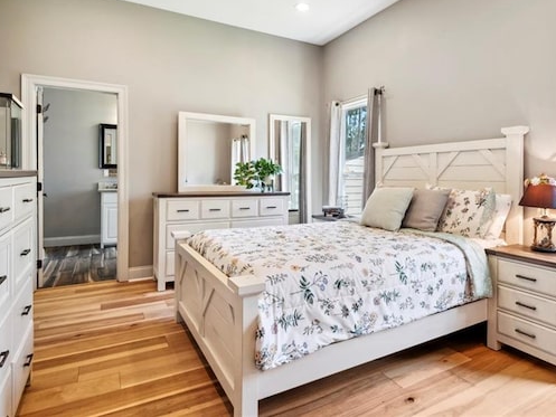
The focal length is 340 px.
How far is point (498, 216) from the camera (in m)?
2.64
